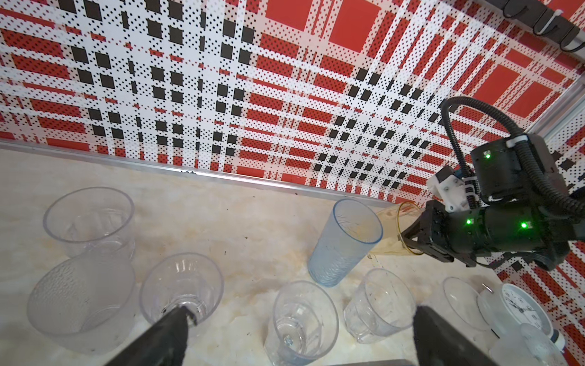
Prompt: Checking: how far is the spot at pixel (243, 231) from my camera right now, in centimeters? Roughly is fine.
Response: About 45 centimeters.

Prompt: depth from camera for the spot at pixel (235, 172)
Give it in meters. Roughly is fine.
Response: About 0.60 meters.

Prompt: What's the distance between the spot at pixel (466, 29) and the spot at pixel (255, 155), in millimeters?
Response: About 484 millimeters.

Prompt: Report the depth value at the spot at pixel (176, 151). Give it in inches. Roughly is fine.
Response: About 21 inches.

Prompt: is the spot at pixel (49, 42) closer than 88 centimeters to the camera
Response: Yes.

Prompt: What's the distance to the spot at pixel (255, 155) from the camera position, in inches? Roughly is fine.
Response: About 23 inches.

